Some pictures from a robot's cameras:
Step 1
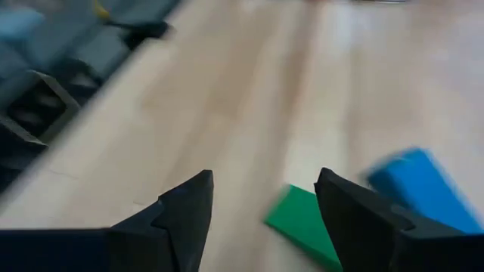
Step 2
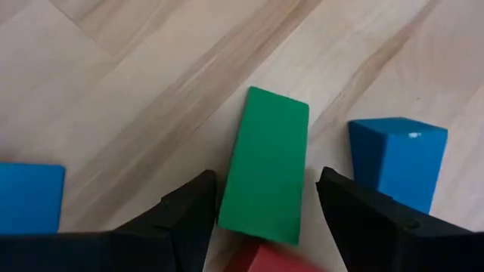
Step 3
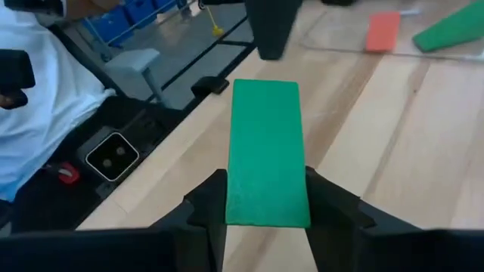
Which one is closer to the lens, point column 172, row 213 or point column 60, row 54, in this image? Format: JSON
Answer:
{"result": "point column 172, row 213"}
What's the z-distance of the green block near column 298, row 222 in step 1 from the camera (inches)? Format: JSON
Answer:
{"result_in": 5.5}
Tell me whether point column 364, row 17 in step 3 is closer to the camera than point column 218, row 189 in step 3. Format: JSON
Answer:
{"result": false}
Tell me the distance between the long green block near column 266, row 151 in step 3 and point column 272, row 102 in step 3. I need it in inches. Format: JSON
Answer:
{"result_in": 0.9}
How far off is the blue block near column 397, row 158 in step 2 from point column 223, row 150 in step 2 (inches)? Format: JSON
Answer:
{"result_in": 2.7}
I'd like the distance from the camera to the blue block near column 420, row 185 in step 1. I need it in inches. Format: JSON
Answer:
{"result_in": 5.2}
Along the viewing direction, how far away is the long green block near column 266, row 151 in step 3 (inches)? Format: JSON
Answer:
{"result_in": 3.8}
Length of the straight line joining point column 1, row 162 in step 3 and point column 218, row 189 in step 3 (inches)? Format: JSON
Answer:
{"result_in": 27.0}
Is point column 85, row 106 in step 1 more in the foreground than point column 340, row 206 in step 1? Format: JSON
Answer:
{"result": false}
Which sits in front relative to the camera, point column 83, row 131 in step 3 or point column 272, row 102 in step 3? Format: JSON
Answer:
{"result": "point column 272, row 102 in step 3"}
